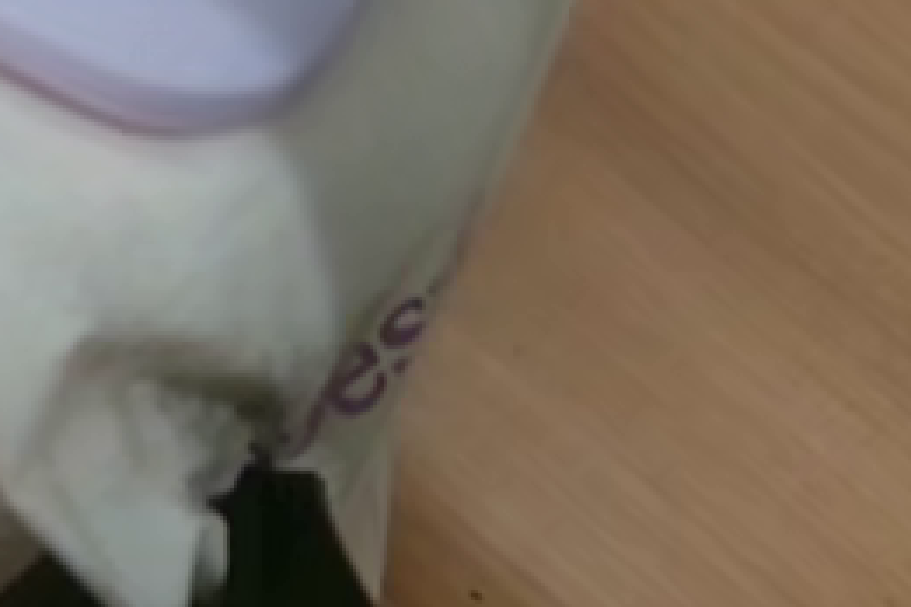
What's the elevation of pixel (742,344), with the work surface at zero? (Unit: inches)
It's 0.0 inches up.
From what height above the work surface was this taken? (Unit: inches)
It's 6.2 inches up.
